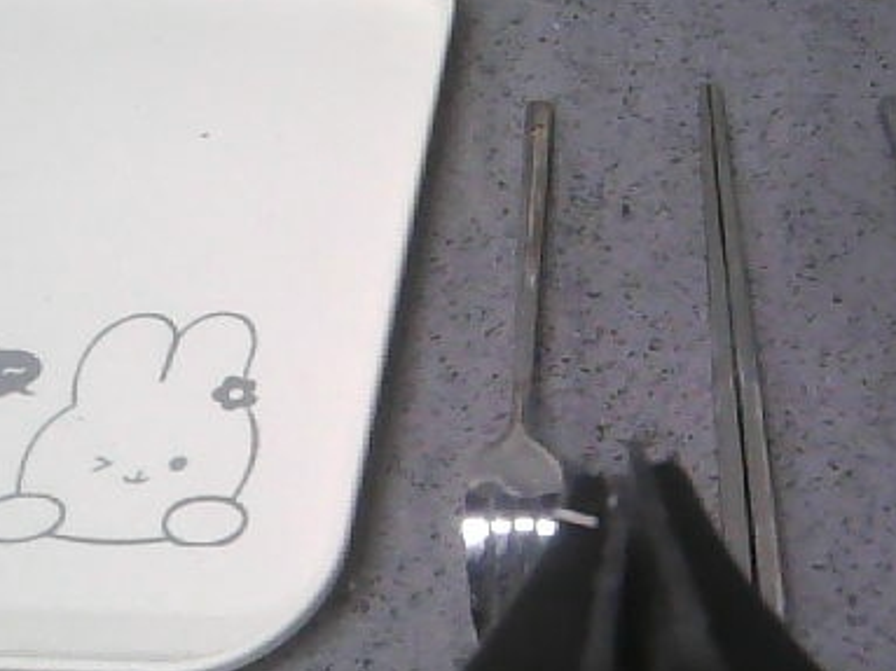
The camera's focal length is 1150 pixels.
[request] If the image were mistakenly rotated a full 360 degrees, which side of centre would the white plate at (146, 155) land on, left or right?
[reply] left
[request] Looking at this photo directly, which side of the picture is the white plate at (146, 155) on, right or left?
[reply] left
